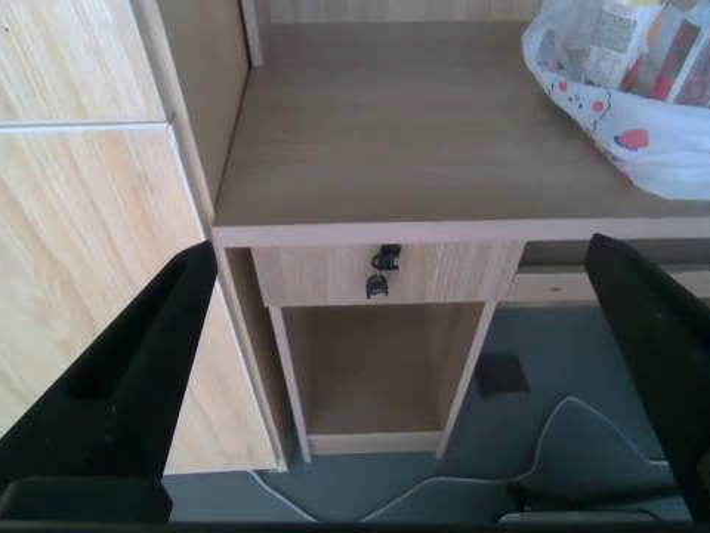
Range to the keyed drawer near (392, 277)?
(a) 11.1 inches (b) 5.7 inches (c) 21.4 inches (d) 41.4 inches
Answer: (c) 21.4 inches
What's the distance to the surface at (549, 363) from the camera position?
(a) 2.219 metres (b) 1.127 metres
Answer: (b) 1.127 metres
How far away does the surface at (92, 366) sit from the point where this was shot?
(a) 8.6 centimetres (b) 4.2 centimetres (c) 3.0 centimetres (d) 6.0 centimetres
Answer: (a) 8.6 centimetres
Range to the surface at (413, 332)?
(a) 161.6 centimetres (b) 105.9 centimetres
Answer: (b) 105.9 centimetres
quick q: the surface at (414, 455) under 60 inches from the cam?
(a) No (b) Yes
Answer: (b) Yes
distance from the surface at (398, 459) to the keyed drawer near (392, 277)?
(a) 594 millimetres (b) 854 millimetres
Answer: (a) 594 millimetres
